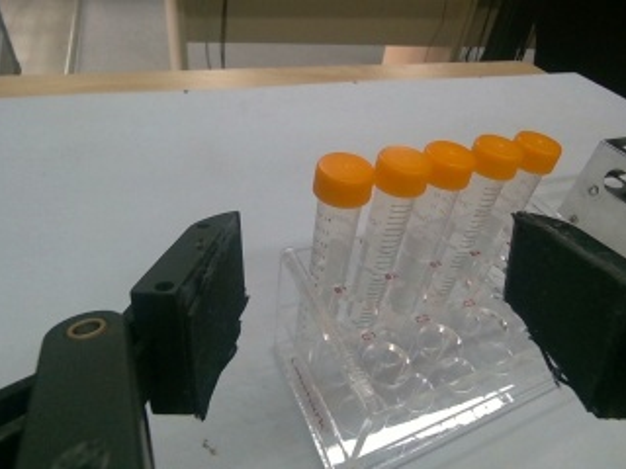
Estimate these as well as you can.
depth to the spot at pixel [180, 24] (inches)	58.4
the spot at pixel [450, 444] depth (inches)	7.8
farther one between the spot at pixel [339, 391] and the spot at pixel [0, 47]	spot at pixel [0, 47]
camera proximity the spot at pixel [212, 413] vs the spot at pixel [169, 75]	spot at pixel [212, 413]
the spot at pixel [270, 413] distance from lens (inches)	8.0
